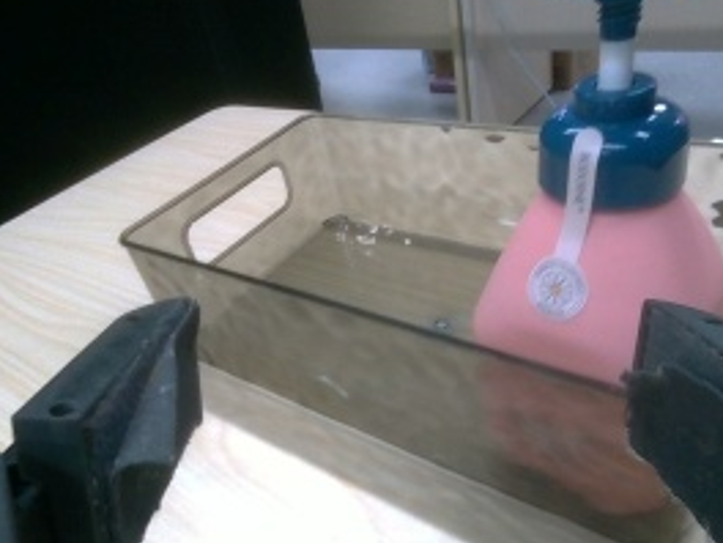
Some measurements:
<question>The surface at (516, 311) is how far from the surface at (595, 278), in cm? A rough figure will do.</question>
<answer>Straight-line distance, the surface at (595, 278) to the surface at (516, 311): 3 centimetres.</answer>
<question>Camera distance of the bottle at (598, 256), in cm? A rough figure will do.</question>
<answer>The picture puts the bottle at (598, 256) at a depth of 16 centimetres.</answer>
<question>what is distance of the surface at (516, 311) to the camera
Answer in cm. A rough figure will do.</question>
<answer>The camera is separated from the surface at (516, 311) by 18 centimetres.</answer>
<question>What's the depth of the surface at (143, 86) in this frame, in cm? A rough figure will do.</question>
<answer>The camera is separated from the surface at (143, 86) by 123 centimetres.</answer>
